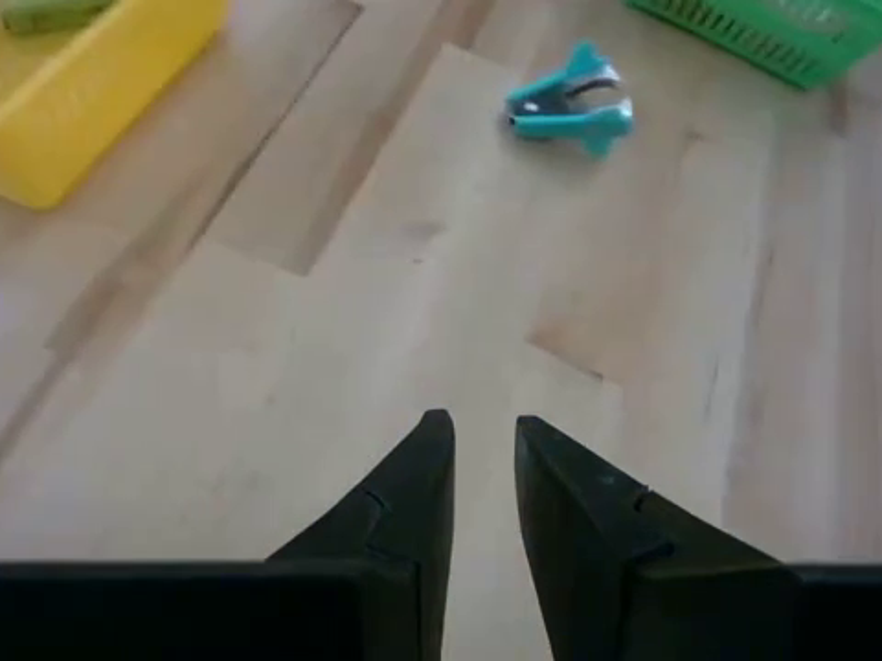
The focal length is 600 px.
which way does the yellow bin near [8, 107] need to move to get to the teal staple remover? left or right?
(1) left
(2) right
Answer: (2)
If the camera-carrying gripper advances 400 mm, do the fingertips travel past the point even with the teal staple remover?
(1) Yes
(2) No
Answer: (1)
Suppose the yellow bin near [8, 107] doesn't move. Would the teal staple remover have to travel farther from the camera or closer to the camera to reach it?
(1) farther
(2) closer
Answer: (2)
